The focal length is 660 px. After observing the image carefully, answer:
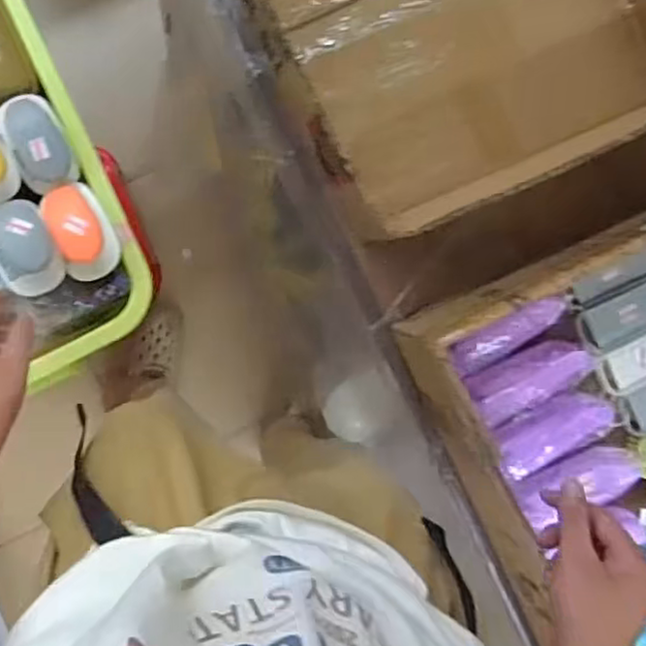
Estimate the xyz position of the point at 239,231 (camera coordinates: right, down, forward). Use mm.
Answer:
(-184, -200, 1384)

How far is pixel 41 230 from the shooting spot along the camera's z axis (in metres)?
0.623

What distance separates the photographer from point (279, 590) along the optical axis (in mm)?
410

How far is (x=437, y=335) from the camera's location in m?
0.656

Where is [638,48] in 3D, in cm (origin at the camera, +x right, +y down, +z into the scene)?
(35.9, -32.4, 80.4)

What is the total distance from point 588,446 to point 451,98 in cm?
41.1

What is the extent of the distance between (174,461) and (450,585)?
0.238 metres

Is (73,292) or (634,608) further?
(73,292)

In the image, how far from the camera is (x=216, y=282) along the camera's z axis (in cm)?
145.6

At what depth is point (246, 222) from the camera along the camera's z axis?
136.8 cm

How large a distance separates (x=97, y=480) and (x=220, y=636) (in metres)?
0.230

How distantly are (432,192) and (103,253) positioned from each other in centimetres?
40.1

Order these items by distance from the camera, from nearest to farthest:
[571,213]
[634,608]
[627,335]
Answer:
[634,608], [627,335], [571,213]

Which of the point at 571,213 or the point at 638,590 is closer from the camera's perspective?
the point at 638,590

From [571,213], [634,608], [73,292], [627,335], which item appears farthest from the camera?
[571,213]

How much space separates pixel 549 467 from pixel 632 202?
1.307ft

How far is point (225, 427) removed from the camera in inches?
62.03

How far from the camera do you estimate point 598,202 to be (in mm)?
957

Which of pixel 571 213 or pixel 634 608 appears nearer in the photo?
pixel 634 608

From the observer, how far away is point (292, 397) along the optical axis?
1.469m

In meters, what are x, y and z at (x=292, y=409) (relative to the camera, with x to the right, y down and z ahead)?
(-0.077, 0.178, 1.468)

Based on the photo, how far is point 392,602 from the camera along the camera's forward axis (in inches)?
18.30

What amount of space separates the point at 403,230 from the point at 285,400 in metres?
0.909
